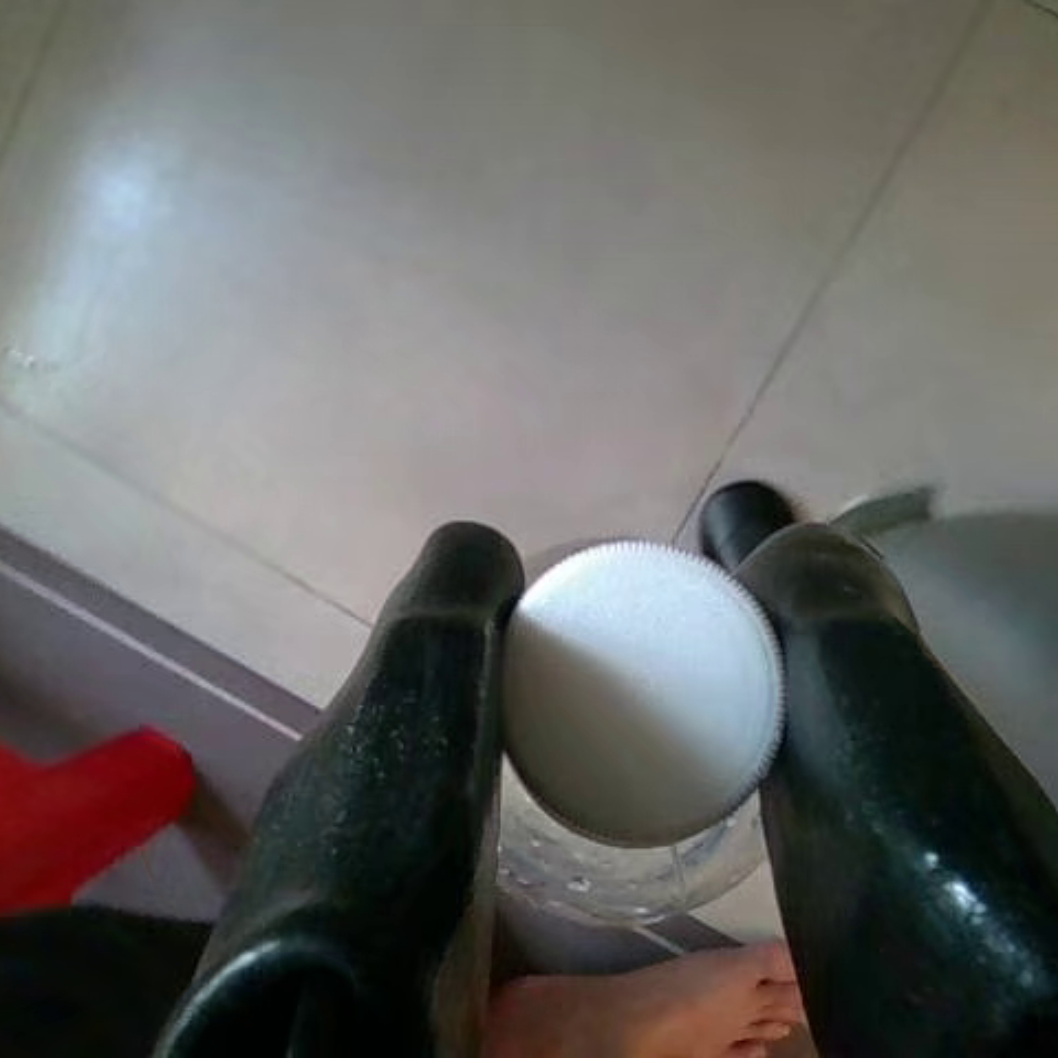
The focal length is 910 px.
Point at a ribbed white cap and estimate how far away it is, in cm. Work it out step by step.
Pixel: (640, 688)
Edges: (643, 543), (643, 847)
Apparent size = 847 - 543 = 304 px
Actual size ≈ 2.7 cm
Distance = focal length * actual size / apparent size = 910 * 2.7 / 304 = 8.1 cm
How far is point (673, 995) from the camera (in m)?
0.63
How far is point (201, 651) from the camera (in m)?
0.71
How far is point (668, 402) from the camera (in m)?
0.60
